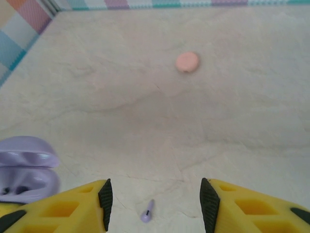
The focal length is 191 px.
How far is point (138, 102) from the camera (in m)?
0.41
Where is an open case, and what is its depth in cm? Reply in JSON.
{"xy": [24, 170], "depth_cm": 12.8}
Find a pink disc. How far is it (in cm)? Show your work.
Location: (187, 61)
Endpoints: (175, 62), (200, 62)
Apparent size = 200 − 175 = 25 px
Actual size ≈ 5.2 cm
Depth = focal length × actual size ÷ apparent size = 191 × 5.2 ÷ 25 = 39.7 cm
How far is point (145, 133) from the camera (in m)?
0.37
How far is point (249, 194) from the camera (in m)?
0.07
